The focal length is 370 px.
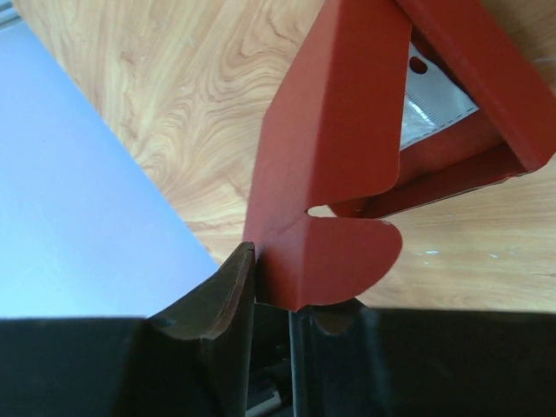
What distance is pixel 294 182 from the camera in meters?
0.11

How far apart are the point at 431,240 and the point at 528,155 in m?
0.11

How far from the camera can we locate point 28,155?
0.62 m

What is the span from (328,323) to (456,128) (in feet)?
0.40

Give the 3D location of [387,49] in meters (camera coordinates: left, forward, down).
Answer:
(-0.031, 0.104, -0.045)

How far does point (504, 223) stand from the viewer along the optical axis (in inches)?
6.83

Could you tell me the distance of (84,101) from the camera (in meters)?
0.66

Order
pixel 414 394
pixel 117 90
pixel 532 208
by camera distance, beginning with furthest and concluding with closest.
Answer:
pixel 117 90, pixel 532 208, pixel 414 394

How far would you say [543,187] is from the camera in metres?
0.15

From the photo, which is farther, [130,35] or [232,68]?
[130,35]

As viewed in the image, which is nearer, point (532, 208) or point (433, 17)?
point (433, 17)

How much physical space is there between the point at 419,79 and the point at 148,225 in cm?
63.3

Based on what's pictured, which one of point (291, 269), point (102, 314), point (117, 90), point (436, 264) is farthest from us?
point (102, 314)

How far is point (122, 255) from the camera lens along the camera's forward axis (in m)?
0.68

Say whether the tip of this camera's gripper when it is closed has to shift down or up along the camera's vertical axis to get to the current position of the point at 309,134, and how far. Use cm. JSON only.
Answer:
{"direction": "up", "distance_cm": 3.8}

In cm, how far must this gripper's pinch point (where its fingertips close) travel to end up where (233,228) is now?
33.6

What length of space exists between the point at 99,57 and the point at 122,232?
0.34 metres

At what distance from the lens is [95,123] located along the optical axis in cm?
67.0

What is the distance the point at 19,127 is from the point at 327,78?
0.69 meters

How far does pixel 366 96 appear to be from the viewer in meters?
0.10

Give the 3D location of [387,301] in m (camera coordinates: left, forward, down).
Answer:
(-0.089, 0.304, 0.075)

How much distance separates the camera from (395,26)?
10.5 centimetres

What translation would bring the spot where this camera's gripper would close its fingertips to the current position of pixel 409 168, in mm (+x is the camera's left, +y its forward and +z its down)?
(-75, 41, -38)

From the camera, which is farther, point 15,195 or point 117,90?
point 15,195

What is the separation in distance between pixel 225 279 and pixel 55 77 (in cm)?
70.9

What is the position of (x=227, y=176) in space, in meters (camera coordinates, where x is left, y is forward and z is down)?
(0.052, 0.384, -0.033)

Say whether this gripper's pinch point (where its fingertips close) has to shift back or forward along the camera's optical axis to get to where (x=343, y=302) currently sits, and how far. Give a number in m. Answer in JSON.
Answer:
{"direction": "back", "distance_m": 0.063}
